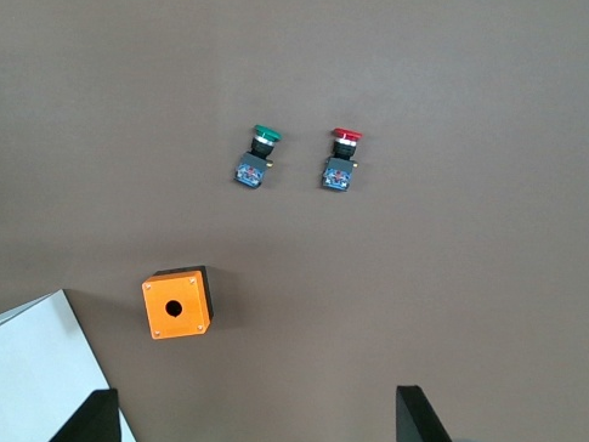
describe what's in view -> Two push-button parts, one green-topped and one red-topped, lie on a plain grey-brown surface with an orange and black box, a white object at the lower left and dark gripper fingers at the bottom edge.
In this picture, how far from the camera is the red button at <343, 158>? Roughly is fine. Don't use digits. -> sixty-three centimetres
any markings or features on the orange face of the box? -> It has a round dark hole in the middle and small screws near the corners.
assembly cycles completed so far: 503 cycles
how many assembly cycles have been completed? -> 503 cycles have been completed so far.
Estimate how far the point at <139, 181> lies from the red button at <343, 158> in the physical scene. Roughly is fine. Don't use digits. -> twenty-eight centimetres
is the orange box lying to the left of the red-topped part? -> Yes, it is.
